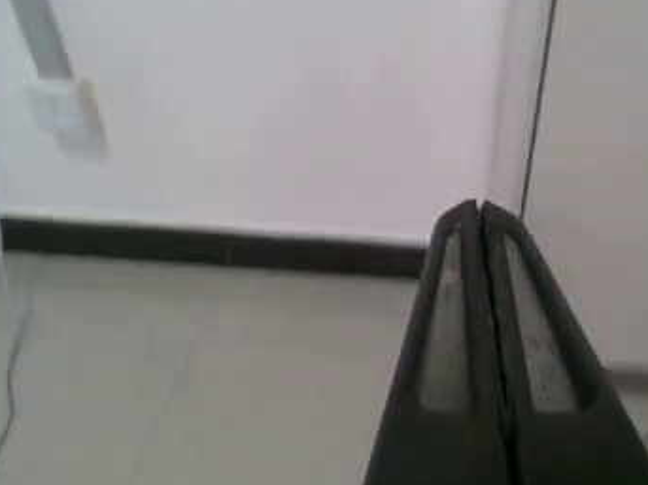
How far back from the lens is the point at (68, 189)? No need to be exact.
About 80 cm.
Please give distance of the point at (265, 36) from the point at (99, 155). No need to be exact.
About 26 cm.
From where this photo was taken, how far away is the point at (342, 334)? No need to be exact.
About 73 cm.
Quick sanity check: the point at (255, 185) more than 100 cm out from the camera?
No.
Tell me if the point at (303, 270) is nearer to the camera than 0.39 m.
No.
